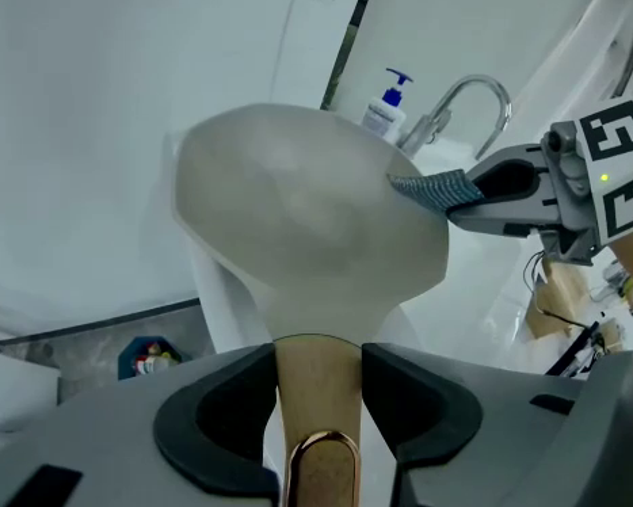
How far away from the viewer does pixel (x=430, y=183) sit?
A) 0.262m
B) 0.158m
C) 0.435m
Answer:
B
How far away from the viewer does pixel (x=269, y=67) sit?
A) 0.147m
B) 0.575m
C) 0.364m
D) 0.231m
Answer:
D
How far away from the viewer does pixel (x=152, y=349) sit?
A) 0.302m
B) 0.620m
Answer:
B
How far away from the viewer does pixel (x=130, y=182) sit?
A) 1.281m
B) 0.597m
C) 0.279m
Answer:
C
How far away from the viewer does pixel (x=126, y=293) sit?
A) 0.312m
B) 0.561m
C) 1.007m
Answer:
B
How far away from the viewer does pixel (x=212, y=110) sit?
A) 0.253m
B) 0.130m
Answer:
A
